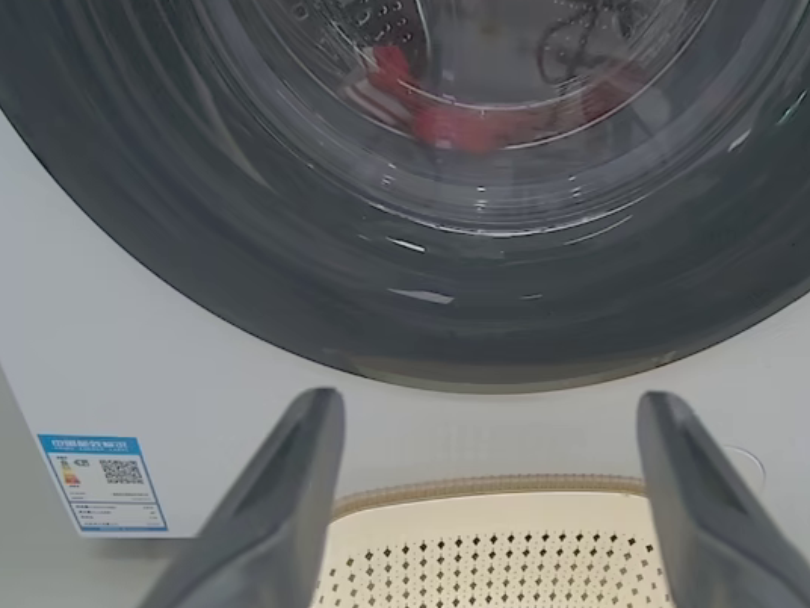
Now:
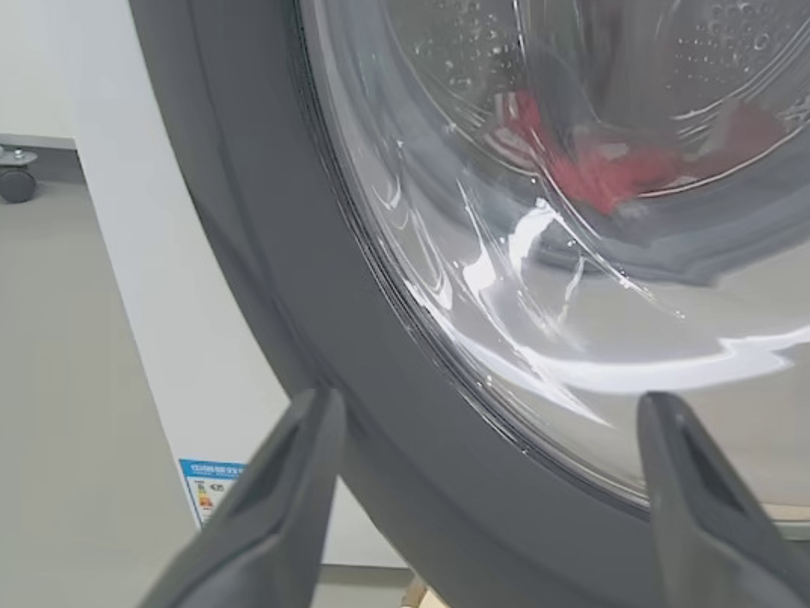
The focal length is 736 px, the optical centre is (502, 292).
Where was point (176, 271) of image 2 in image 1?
[13, 234]
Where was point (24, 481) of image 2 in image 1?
out of view
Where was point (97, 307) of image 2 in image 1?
out of view
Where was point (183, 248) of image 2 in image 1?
[19, 209]
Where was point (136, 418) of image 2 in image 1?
[4, 402]
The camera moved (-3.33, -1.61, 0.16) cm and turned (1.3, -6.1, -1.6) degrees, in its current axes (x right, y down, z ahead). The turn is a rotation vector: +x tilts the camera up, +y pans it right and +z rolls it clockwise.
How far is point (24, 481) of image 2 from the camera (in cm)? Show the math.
Same point in image 1: out of view, so can't triangulate
Estimated depth ~ 62.3 cm
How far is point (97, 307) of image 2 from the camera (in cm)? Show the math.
Same point in image 1: out of view, so can't triangulate
Estimated depth ~ 81.0 cm
